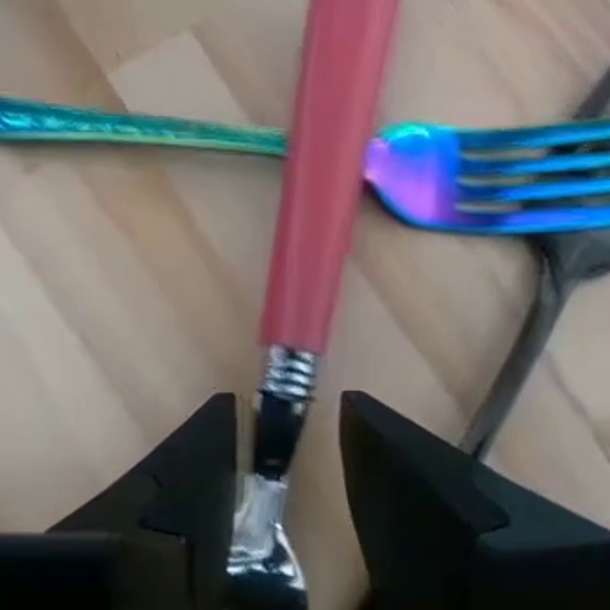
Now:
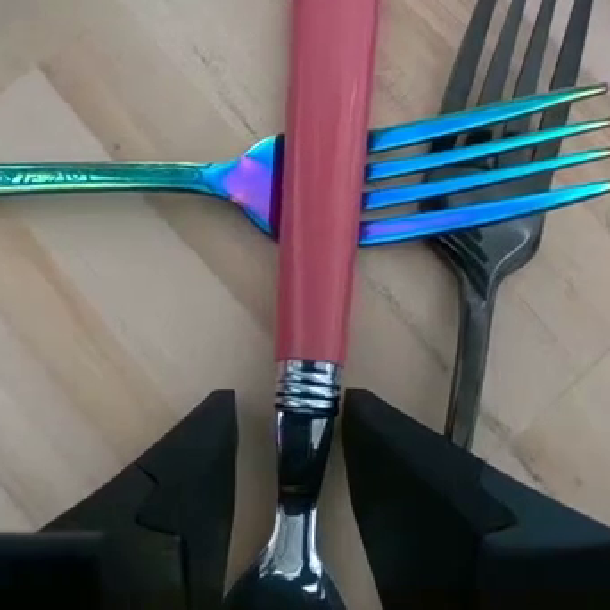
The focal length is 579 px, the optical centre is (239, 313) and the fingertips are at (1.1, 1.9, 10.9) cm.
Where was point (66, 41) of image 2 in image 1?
[218, 10]
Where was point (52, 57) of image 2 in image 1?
[204, 22]
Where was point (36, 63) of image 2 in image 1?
[189, 26]
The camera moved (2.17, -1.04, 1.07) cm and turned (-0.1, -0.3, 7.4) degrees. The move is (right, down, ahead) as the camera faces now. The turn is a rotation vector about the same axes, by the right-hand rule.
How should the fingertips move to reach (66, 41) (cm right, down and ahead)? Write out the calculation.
Same point in image 1: (218, 10)
Lens distortion: small
Corrected for the turn = (218, 10) rotated by (0.1, 0.3, -7.4) degrees = (182, 14)
Disparity in x = 182 - 66 = 116 px
Pixels from centre = 182 - 239 = -57 px
Depth = (focal length * move right - pixels from centre * move ahead) / disparity = (579 * 2.17 - (-57) * 1.07) / 116 = (1256.43 - (-60.99)) / 116 = 1317.42 / 116 = 11.4 cm
Right of the camera = (x - centre x) * depth / focal length = (66 - 239) * 11.4 / 579 = -3.4 cm
Down from the camera = (y - centre y) * depth / focal length = (41 - 313) * 11.4 / 579 = -5.4 cm
From the fingertips = (right, down, depth) - fingertips = (-3.4, -5.4, 11.4) - (1.1, 1.9, 10.9) = (-4.5, -7.3, 0.5) cm
Between the fingers? no
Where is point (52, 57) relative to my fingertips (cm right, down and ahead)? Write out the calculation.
Same point in image 1: (204, 22)
Lens distortion: small
Corrected for the turn = (204, 22) rotated by (0.1, 0.3, -7.4) degrees = (170, 28)
Disparity in x = 170 - 52 = 118 px
Pixels from centre = 170 - 239 = -69 px
Depth = (focal length * move right - pixels from centre * move ahead) / disparity = (579 * 2.17 - (-69) * 1.07) / 118 = (1256.43 - (-73.83)) / 118 = 1330.26 / 118 = 11.3 cm
Right of the camera = (x - centre x) * depth / focal length = (52 - 239) * 11.3 / 579 = -3.6 cm
Down from the camera = (y - centre y) * depth / focal length = (57 - 313) * 11.3 / 579 = -5.0 cm
From the fingertips = (right, down, depth) - fingertips = (-3.6, -5.0, 11.3) - (1.1, 1.9, 10.9) = (-4.7, -6.9, 0.4) cm
Between the fingers? no
